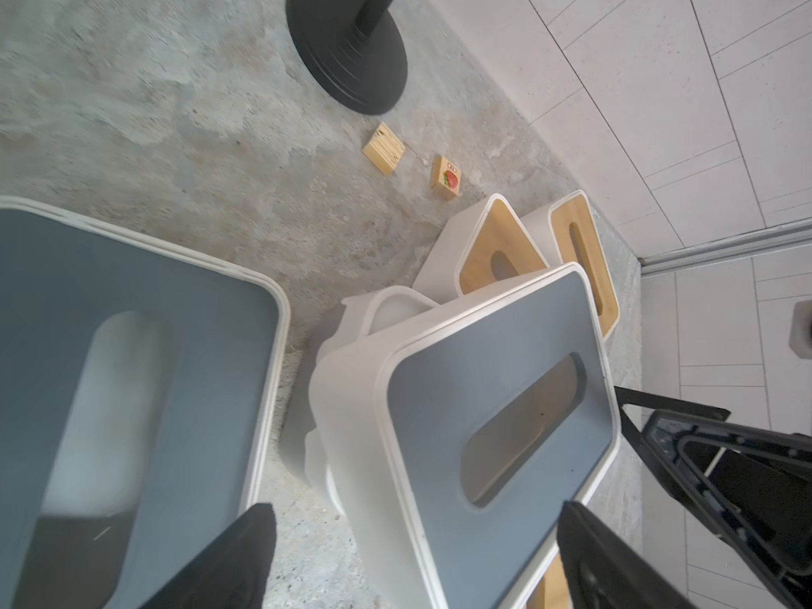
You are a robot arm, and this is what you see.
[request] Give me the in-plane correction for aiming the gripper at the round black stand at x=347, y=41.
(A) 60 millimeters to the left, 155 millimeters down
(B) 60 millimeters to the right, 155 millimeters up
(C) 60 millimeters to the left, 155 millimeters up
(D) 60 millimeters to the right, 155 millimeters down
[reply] C
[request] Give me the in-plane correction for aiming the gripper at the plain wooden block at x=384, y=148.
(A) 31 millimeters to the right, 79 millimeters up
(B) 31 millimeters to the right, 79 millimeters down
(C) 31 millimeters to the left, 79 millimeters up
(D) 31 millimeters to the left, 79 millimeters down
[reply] C
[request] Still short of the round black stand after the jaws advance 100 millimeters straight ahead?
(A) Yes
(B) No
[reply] A
